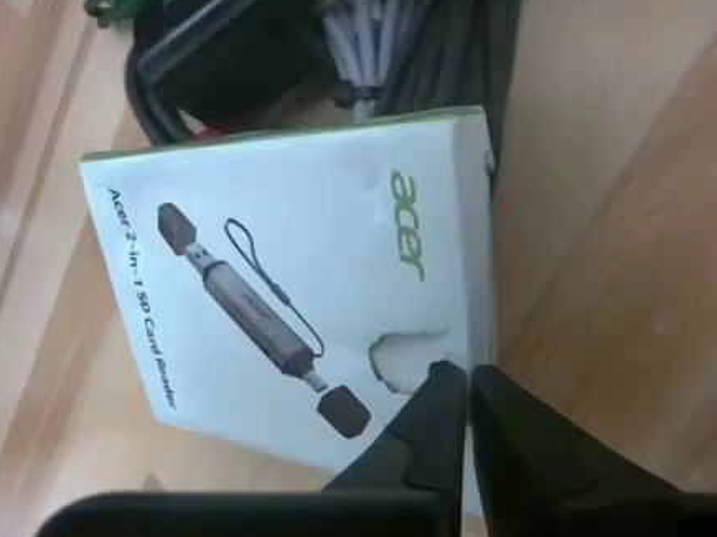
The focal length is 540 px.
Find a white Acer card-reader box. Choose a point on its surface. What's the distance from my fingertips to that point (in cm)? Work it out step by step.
Where the fingertips would meet: pixel (467, 383), depth ~ 10.9 cm
White Acer card-reader box: pixel (299, 289), depth ~ 12.4 cm
Forward = object depth - fingertip depth = 12.4 - 10.9 = 1.5 cm
Right of the fingertips ~ -3.7 cm
Down from the fingertips ~ -1.9 cm
Total distance = sqrt(forward**2 + right**2 + down**2) = sqrt(1.5**2 + (-3.7)**2 + (-1.9)**2) = 4.4 cm
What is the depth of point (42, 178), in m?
0.241
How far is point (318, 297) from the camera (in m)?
0.121
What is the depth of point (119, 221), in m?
0.143
